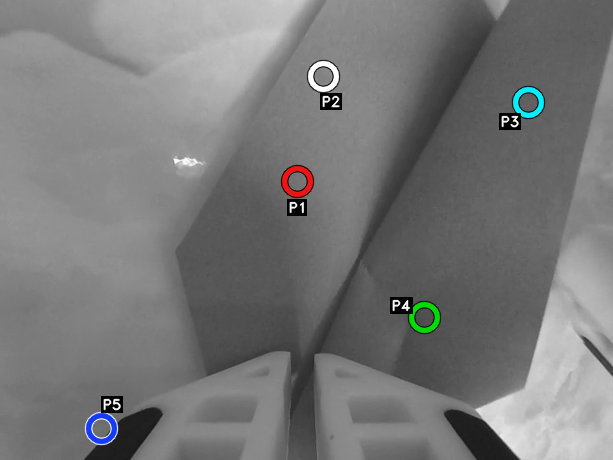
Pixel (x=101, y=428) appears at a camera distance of 0.079 m.
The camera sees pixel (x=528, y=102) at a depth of 0.097 m.
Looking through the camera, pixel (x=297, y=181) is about 0.087 m away.
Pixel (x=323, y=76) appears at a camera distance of 0.084 m.
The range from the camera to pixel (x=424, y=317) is 0.102 m.
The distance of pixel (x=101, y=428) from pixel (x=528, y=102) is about 0.128 m.
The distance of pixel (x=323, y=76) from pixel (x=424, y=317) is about 0.067 m.
